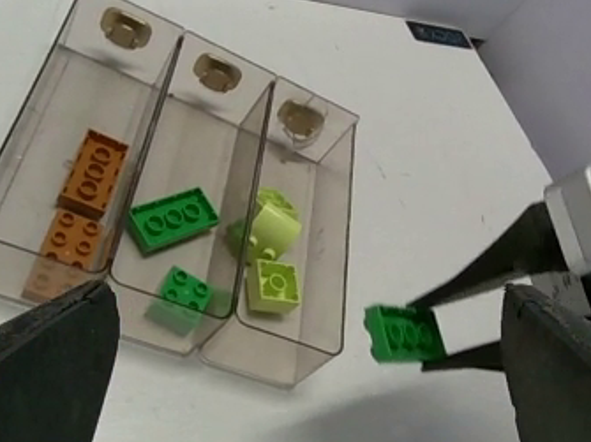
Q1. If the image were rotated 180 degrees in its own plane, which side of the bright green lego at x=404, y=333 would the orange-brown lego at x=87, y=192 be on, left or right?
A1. right

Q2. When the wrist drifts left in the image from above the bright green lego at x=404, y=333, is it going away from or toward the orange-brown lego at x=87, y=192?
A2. toward

